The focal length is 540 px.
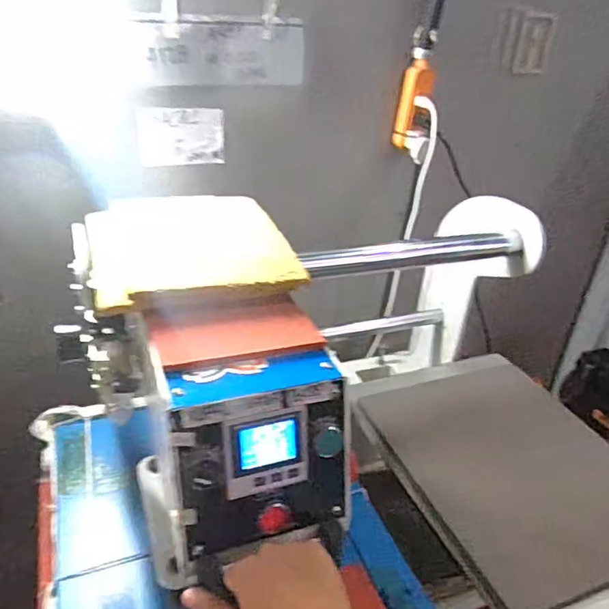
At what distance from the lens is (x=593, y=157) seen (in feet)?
5.130

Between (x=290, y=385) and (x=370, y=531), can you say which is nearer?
(x=290, y=385)

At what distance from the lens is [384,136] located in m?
1.148

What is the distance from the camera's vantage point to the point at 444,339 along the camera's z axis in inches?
49.36

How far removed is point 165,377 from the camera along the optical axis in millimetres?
452

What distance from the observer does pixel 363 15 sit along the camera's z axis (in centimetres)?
100.5

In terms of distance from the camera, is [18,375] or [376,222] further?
[376,222]

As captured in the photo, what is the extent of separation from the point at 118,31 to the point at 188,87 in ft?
0.470

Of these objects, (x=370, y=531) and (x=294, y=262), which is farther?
(x=370, y=531)

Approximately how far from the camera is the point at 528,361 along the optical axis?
6.344 feet

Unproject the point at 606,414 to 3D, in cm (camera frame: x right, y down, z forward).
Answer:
(74.8, 27.1, 132.6)

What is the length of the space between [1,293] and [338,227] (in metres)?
0.681

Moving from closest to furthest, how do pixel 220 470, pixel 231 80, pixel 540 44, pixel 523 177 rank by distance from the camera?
pixel 220 470, pixel 231 80, pixel 540 44, pixel 523 177

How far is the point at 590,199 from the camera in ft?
5.290

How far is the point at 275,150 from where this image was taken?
1.075m

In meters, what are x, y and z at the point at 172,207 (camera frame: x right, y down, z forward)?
(-0.180, -0.133, 0.730)

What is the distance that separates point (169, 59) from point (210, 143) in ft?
0.516

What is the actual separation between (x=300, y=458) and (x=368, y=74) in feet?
2.804

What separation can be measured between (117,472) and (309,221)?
63.7 centimetres

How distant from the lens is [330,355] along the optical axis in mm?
500

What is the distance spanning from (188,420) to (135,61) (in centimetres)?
74.9

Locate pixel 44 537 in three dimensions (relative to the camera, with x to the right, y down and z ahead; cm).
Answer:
(-34.8, 31.2, 71.6)

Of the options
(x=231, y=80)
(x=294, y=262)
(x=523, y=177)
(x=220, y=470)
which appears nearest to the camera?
(x=220, y=470)
